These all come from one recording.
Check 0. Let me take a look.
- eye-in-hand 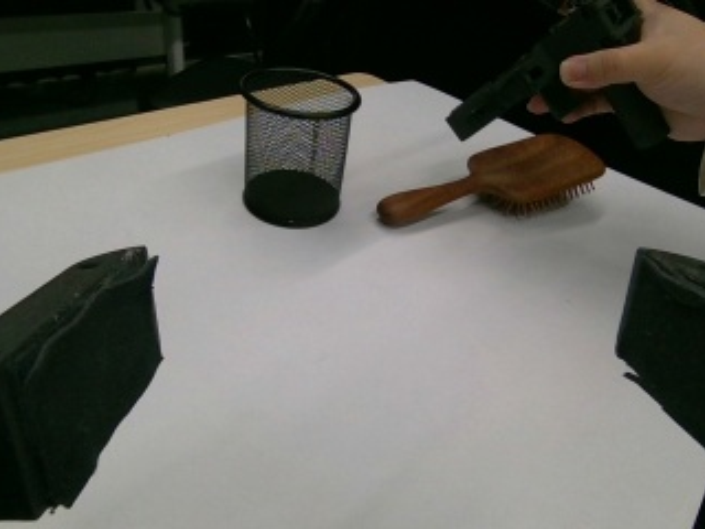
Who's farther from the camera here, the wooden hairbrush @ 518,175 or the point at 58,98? The point at 58,98.
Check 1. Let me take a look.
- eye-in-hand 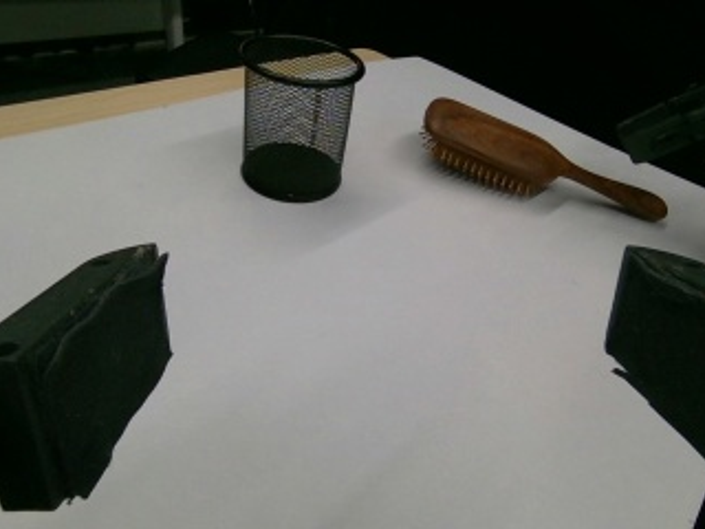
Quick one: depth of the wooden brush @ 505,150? 41.6 cm.
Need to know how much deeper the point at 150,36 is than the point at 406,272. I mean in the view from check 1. 167.2 cm.
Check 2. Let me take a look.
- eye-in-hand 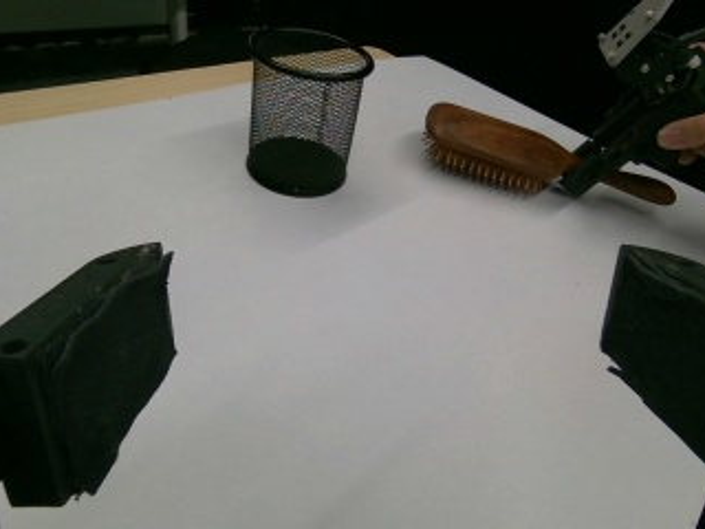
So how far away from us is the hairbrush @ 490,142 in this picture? 41.7 cm.
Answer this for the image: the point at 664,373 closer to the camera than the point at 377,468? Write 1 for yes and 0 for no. 1
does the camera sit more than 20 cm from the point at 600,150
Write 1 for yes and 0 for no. 1
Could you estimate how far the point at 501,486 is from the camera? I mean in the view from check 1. 23.1 cm.
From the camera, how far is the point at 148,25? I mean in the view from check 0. 157.5 cm.
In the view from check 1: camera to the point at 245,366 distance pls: 25.9 cm.
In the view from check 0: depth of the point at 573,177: 45.4 cm.
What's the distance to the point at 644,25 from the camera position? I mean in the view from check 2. 36.4 cm.
